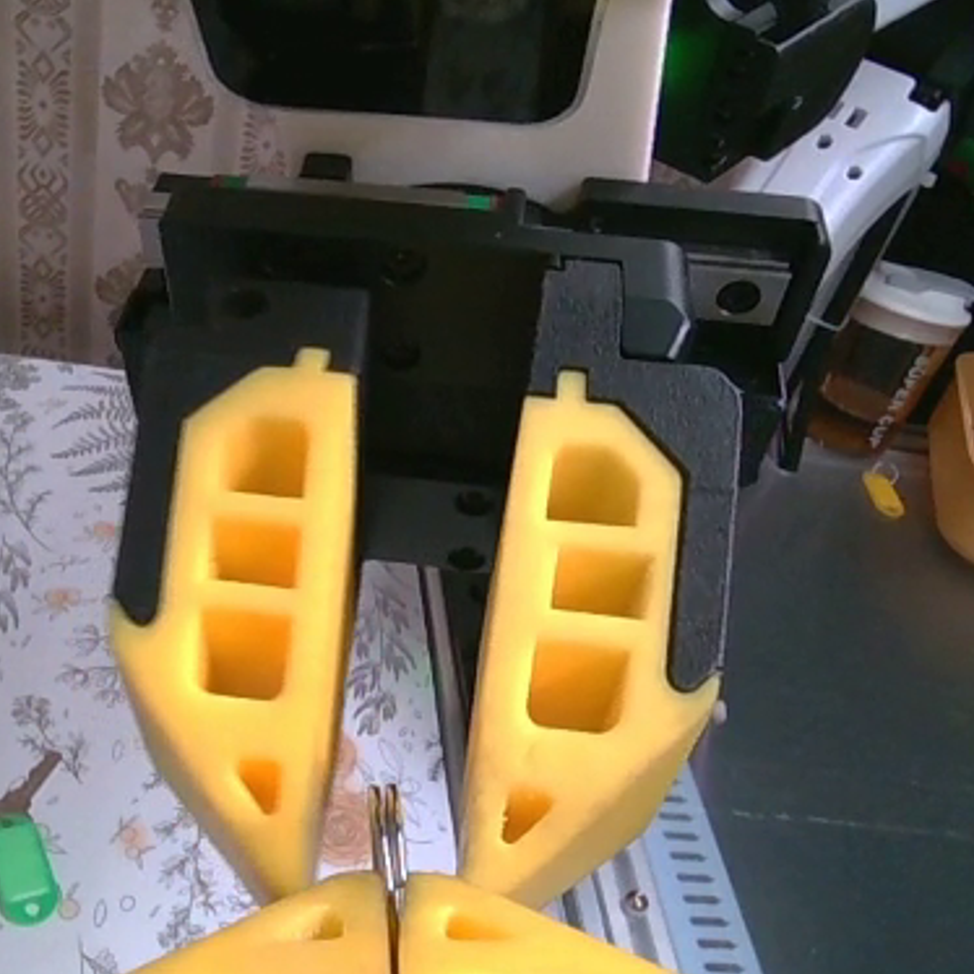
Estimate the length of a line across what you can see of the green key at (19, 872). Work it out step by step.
True size ≈ 4.7 cm
Edge pixels: (1, 818), (37, 924)
Apparent size = √((37 − 1)² + (924 − 818)²) = 112 px
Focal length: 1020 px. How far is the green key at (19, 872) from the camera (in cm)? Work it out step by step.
Distance from the camera = focal length × true size ÷ apparent size = 1020 × 4.7 ÷ 112 = 42.8 cm
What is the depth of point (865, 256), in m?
0.708
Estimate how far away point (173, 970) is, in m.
0.074
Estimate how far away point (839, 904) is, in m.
0.476
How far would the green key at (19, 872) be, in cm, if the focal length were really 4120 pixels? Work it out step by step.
Distance from the camera = focal length × true size ÷ apparent size = 4120 × 4.7 ÷ 112 = 172.9 cm
